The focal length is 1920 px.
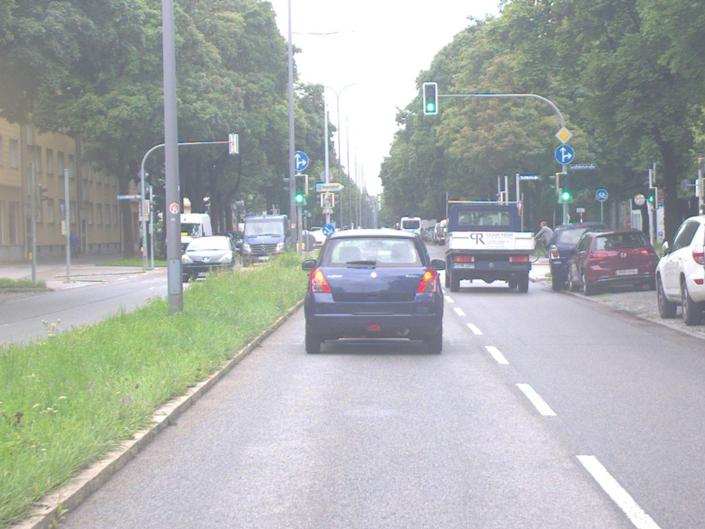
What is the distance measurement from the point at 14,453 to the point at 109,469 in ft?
6.00

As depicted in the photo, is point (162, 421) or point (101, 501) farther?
point (162, 421)

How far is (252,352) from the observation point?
21.4m

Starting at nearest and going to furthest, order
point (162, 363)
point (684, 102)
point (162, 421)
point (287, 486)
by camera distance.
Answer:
point (287, 486)
point (162, 421)
point (162, 363)
point (684, 102)

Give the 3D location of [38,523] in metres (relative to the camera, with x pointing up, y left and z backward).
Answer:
(-1.21, 1.48, -9.10)

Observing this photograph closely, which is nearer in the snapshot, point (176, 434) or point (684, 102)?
point (176, 434)

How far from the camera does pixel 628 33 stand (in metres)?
43.4

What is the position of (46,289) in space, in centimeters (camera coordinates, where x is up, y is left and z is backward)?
(-70, 873, -5486)

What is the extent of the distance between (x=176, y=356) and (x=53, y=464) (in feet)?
23.8

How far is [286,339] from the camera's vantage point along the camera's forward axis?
85.4 ft

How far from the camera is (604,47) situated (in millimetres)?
49729

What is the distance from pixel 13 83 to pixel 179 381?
108 feet

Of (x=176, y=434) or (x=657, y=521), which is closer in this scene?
(x=657, y=521)

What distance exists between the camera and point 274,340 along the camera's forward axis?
24.3 metres

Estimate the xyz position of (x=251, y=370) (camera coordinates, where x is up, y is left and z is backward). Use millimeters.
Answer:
(-1105, 1055, -20160)

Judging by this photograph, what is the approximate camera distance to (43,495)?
941cm

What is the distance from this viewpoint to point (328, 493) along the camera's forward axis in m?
11.1

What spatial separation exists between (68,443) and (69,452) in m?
0.40

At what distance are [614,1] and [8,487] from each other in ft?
108

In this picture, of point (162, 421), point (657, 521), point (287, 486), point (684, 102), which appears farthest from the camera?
point (684, 102)

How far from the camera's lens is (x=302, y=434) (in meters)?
14.1

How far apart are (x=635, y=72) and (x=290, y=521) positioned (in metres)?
35.8

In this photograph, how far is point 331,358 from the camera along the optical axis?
876 inches
